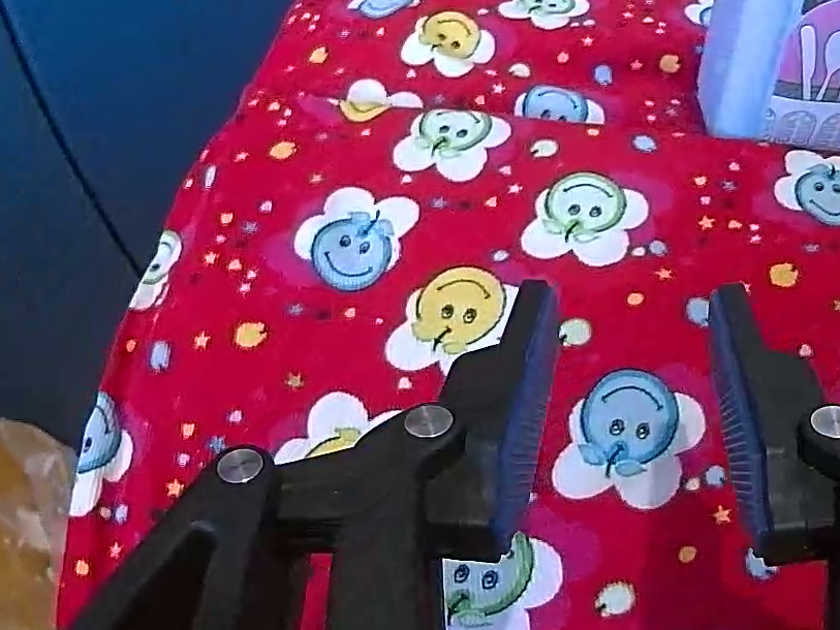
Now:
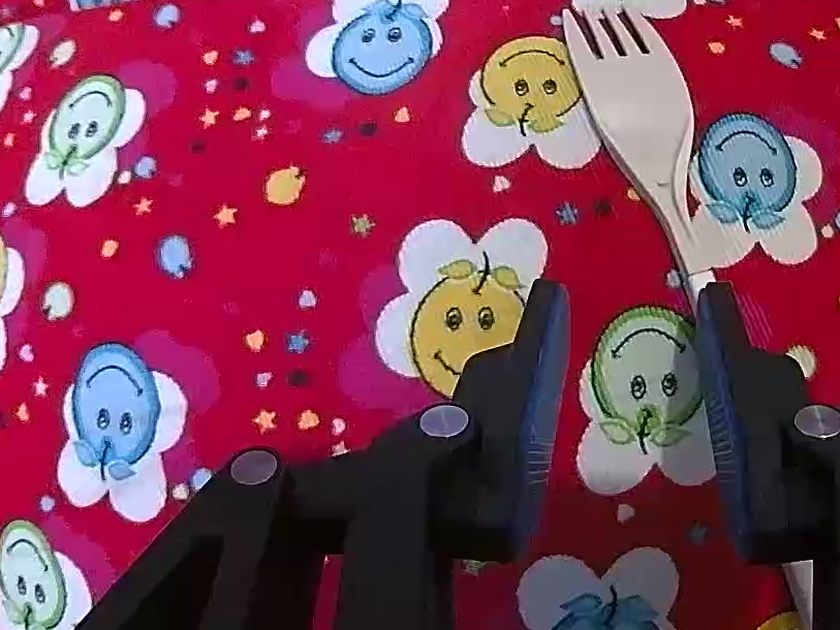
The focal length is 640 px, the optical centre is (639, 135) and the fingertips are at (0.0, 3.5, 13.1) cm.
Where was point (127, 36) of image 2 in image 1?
[609, 150]
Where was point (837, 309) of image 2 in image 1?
out of view
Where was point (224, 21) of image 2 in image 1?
[700, 157]
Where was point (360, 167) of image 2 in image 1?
[834, 270]
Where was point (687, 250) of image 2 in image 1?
out of view
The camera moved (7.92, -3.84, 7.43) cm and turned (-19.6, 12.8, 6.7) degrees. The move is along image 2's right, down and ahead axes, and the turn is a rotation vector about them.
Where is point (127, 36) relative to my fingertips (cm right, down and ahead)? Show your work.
In image 1: (609, 150)
Lens distortion: too large to triangulate
Depth ≈ 13.4 cm
Right of the camera ≈ -14.2 cm
Down from the camera ≈ -2.8 cm
From the fingertips = (right, down, depth) - fingertips = (-14.2, -2.8, 13.4) - (0.0, 3.5, 13.1) = (-14.2, -6.3, 0.3) cm
Between the fingers? no
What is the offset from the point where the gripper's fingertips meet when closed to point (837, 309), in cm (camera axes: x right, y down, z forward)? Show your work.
In image 1: out of view, so can't triangulate
Depth ≈ 14.1 cm
Right of the camera ≈ 4.6 cm
Down from the camera ≈ 4.1 cm
From the fingertips = (right, down, depth) - fingertips = (4.6, 4.1, 14.1) - (0.0, 3.5, 13.1) = (4.6, 0.6, 1.0) cm
Between the fingers? maybe
